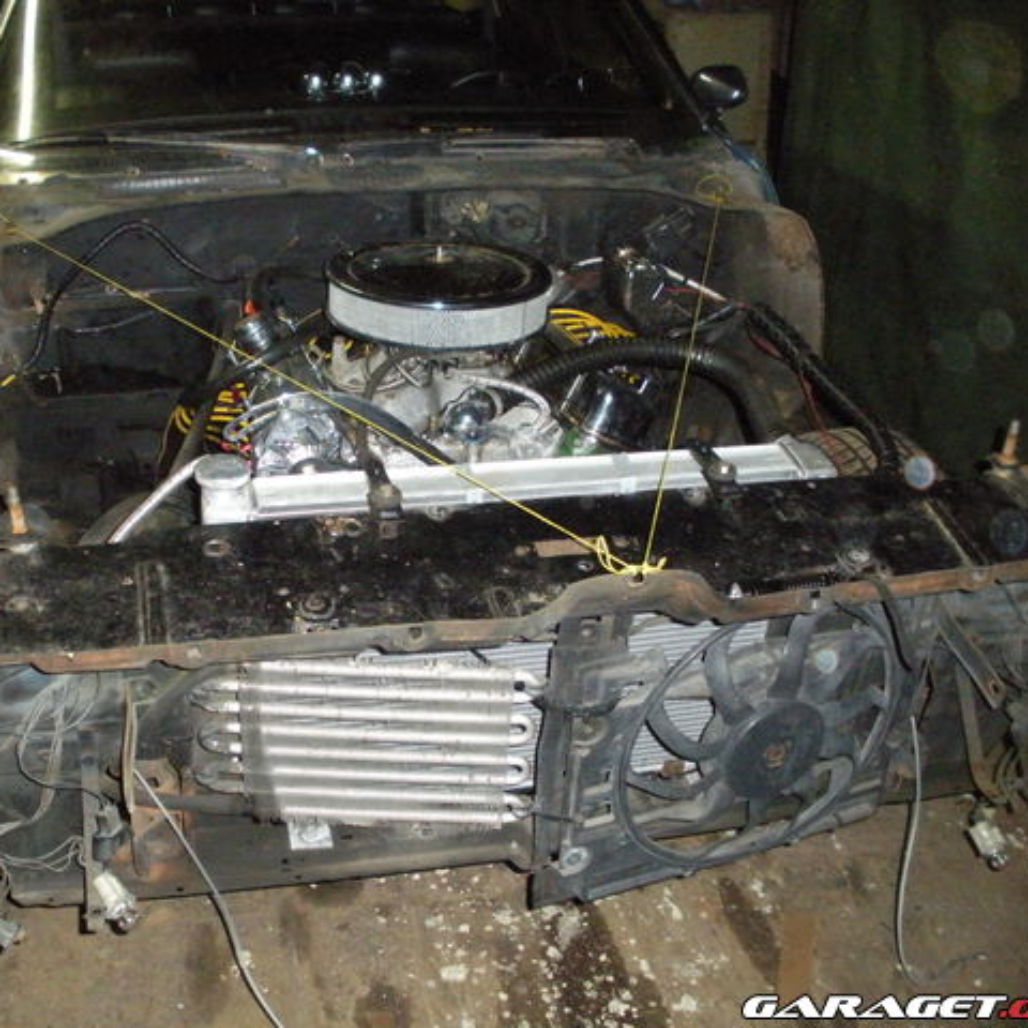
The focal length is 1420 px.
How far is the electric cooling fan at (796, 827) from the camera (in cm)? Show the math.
Endpoints: (899, 614), (672, 874)
Actual span ≈ 39.9 cm
Span in pixels = √((899 - 672)² + (874 - 614)²) = 345 px
Depth = focal length × actual span / span in pixels = 1420 × 39.9 / 345 = 164.2 cm
